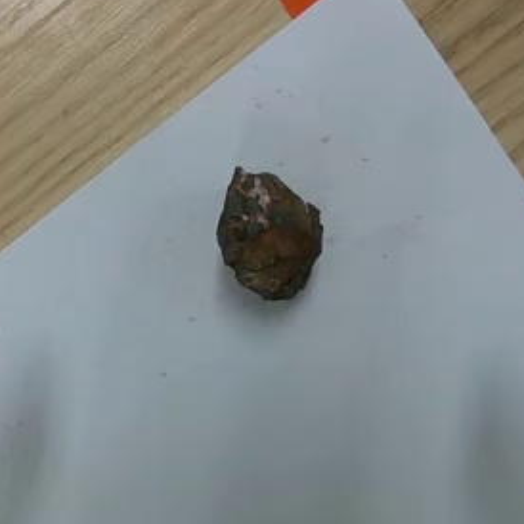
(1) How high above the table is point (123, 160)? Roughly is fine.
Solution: approximately 0 inches
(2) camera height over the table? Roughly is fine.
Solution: approximately 6 inches
